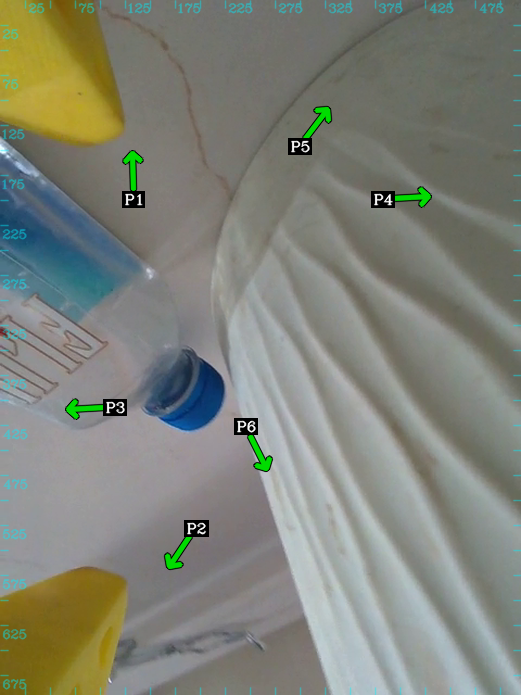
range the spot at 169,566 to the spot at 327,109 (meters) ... 0.355
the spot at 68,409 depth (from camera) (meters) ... 0.135
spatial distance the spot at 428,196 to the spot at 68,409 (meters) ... 0.118
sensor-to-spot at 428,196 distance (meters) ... 0.083
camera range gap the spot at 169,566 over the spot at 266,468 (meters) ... 0.229
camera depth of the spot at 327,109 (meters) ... 0.124
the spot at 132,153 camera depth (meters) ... 0.141
